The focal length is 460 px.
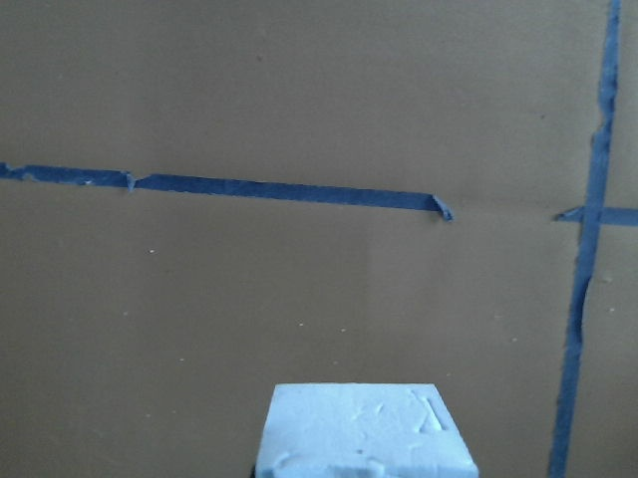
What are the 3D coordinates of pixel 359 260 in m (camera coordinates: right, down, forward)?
(0.023, 0.014, 0.272)

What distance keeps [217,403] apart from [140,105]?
18.8 centimetres

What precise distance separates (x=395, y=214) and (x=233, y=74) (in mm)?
124

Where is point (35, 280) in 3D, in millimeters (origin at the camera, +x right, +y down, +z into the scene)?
(-179, 27, 289)

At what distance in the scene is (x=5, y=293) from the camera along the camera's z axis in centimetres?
29.2

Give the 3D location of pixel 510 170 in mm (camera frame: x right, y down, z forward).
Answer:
(107, -38, 260)

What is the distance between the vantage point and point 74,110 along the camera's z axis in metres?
0.275

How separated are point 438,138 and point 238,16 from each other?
13.3 centimetres

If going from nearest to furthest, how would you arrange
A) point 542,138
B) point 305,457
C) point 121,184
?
point 305,457, point 542,138, point 121,184

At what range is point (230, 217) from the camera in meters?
0.275

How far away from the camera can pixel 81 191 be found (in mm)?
280

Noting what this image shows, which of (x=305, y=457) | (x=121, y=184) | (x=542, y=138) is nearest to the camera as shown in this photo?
(x=305, y=457)

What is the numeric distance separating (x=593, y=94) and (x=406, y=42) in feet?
0.349

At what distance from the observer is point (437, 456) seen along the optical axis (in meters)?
0.084

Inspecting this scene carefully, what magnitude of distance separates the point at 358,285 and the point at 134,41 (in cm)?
19.4

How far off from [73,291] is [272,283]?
0.415 ft

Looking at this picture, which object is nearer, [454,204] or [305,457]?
[305,457]

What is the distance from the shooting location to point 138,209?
0.915ft

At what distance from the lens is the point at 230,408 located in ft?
0.946

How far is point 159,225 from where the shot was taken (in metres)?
0.279

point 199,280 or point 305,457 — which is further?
point 199,280

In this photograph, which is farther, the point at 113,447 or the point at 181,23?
the point at 113,447

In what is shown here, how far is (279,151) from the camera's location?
0.881ft
